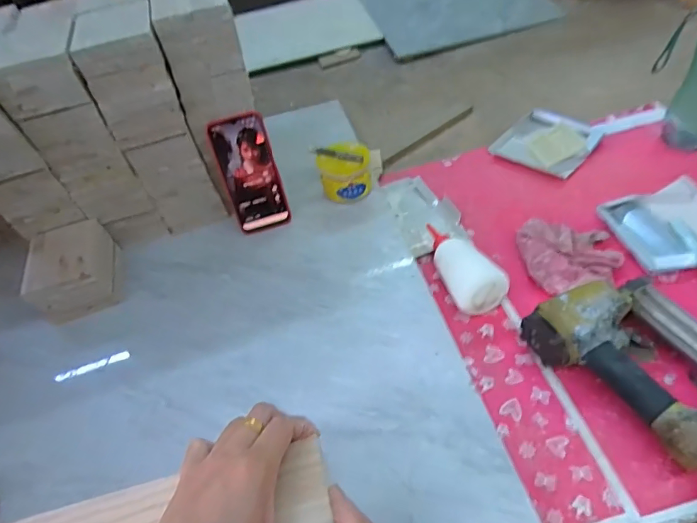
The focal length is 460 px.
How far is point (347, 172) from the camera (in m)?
0.673
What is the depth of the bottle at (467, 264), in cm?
60.0
